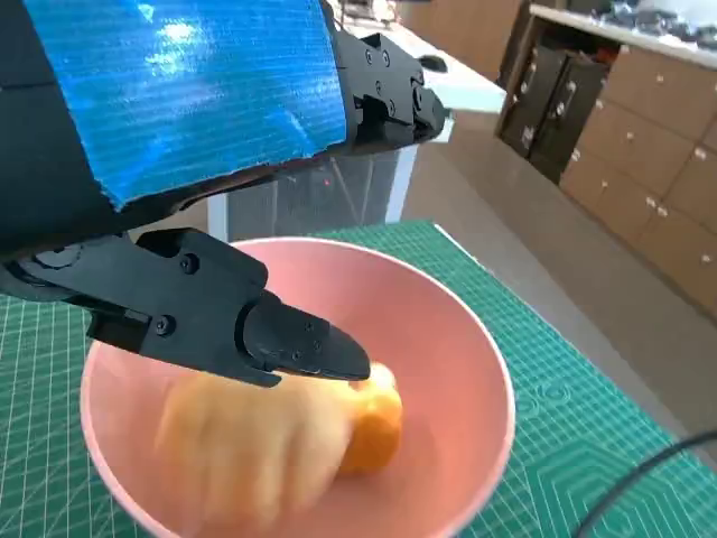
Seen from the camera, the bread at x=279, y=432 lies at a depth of 0.18 m.
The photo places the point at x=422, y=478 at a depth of 0.21 m.
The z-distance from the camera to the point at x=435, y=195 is 2.44 m.
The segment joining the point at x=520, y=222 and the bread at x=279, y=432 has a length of 2.37 m.
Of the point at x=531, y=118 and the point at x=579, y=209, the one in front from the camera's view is the point at x=579, y=209.
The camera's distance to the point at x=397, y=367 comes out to 0.27 m.
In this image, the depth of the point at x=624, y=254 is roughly 2.23 m.
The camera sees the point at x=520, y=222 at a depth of 2.35 m.
